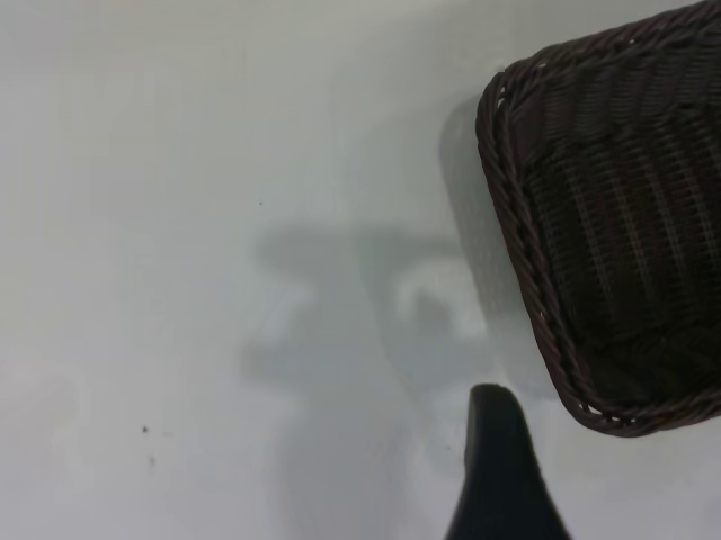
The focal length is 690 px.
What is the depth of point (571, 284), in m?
0.44
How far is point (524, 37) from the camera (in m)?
0.45
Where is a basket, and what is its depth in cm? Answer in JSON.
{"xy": [607, 204], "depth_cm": 44.1}
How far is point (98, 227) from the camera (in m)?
0.45
